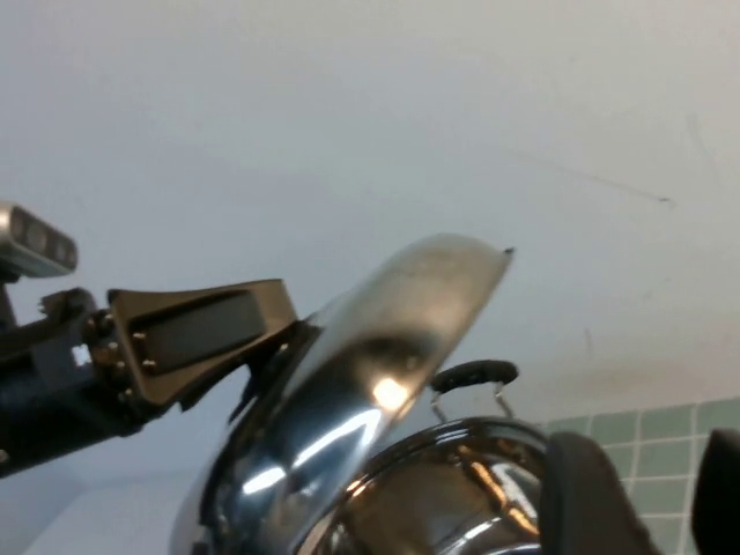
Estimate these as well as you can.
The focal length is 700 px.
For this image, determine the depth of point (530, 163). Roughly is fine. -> Somewhere near 21 inches.
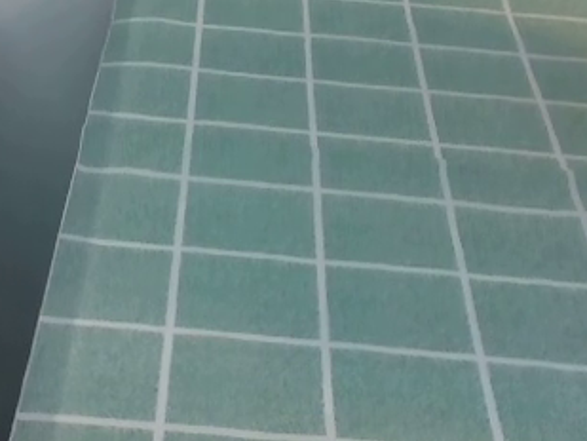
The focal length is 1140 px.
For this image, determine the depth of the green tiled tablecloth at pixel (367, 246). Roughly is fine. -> Somewhere near 16 inches.
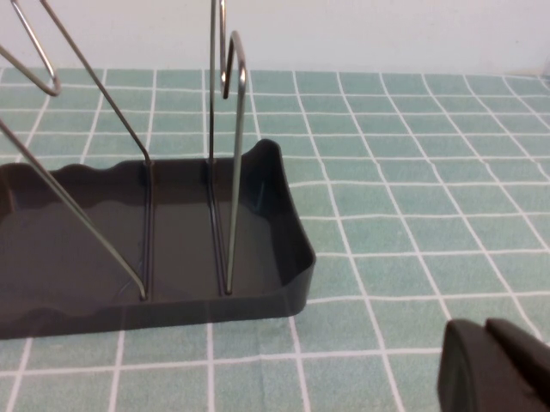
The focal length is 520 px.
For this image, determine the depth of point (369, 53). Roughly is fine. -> Somewhere near 24 inches.
